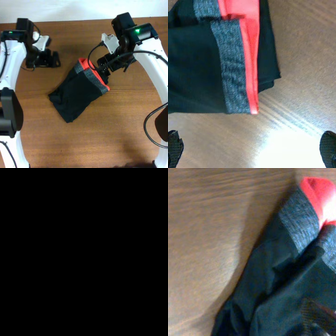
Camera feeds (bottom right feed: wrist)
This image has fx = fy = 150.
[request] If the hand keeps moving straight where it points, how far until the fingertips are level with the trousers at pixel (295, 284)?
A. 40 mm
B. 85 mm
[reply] B
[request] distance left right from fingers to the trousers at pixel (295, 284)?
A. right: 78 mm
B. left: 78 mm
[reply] A
